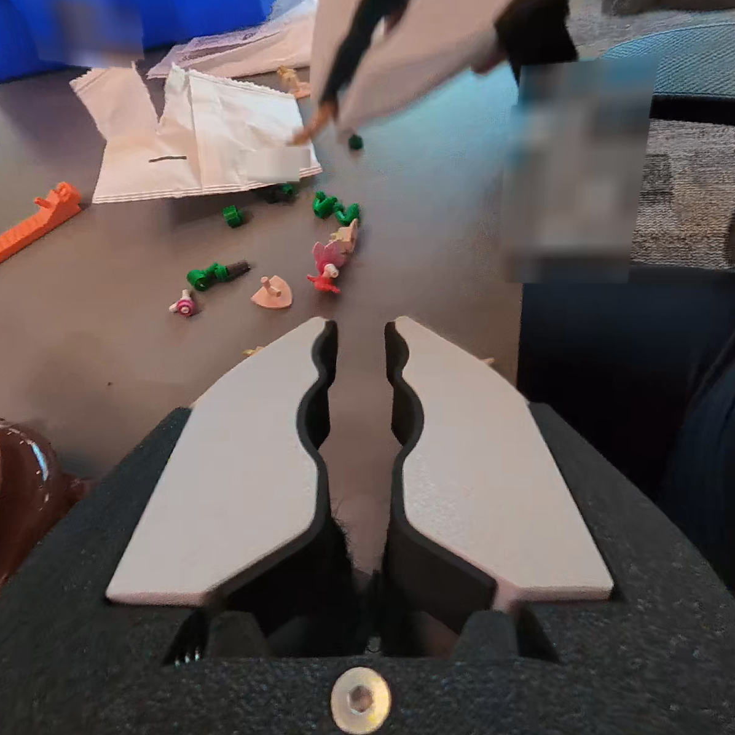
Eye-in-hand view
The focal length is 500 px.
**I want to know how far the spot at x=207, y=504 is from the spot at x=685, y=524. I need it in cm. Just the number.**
25.7

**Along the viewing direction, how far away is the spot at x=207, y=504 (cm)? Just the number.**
7.6

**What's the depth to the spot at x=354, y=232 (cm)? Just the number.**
22.2

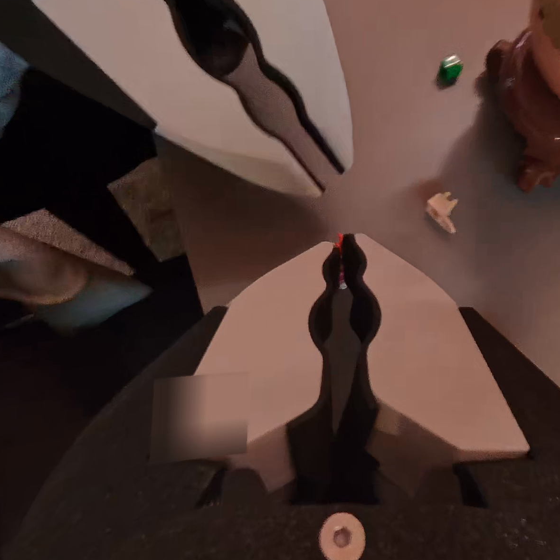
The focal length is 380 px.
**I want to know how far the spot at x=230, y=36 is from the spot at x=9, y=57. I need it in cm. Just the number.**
11.7

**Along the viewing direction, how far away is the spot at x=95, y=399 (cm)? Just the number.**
26.2

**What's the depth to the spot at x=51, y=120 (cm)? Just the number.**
25.3

